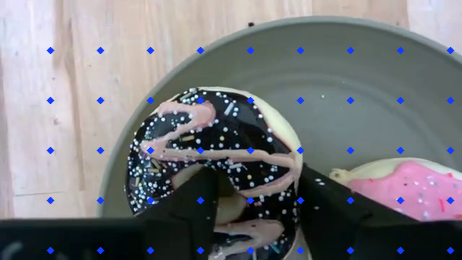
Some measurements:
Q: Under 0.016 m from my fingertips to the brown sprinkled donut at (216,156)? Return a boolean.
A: false
